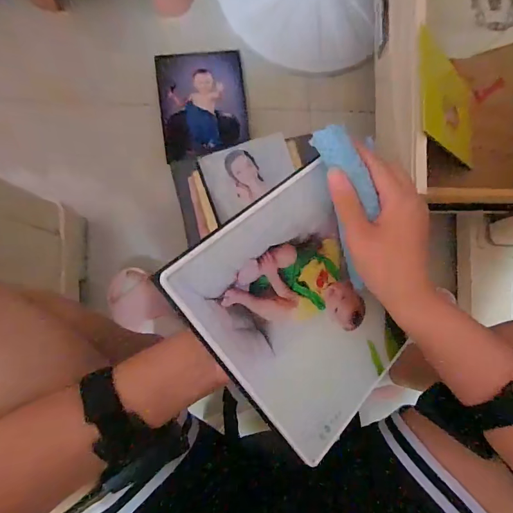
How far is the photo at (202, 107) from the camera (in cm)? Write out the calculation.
Endpoints: (192, 53), (205, 155)
Actual size ≈ 19.1 cm
Size in the image = √((205 - 192)² + (155 - 53)²) = 103 px
Focal length ≈ 370 px
Distance = focal length · actual size / size in the image = 370 · 19.1 / 103 = 68.6 cm
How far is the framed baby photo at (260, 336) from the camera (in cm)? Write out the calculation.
Endpoints: (208, 235), (347, 426)
Actual size ≈ 19.7 cm
Size in the image = √((347 - 208)² + (426 - 235)²) = 236 px
Distance = focal length · actual size / size in the image = 370 · 19.7 / 236 = 30.9 cm
